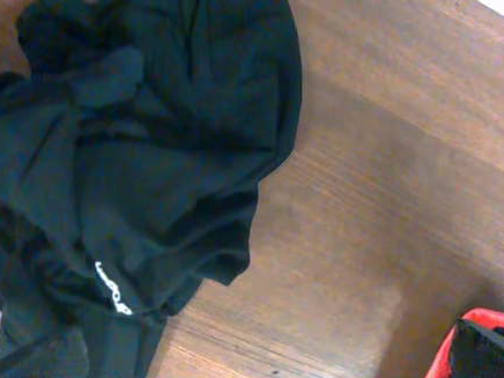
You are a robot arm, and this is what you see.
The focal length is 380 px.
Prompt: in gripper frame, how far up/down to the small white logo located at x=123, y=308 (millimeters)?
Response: The up/down move of the end effector in its own frame that lines it up with the small white logo located at x=123, y=308 is 114 millimeters down.

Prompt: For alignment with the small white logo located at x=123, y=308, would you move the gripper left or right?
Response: For the small white logo located at x=123, y=308, it's left.

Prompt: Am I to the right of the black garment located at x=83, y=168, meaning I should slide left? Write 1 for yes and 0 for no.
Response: 1

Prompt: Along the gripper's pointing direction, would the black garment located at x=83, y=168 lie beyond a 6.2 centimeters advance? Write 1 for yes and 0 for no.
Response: 1

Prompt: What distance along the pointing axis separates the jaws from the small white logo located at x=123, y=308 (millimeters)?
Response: Something like 143 millimeters.

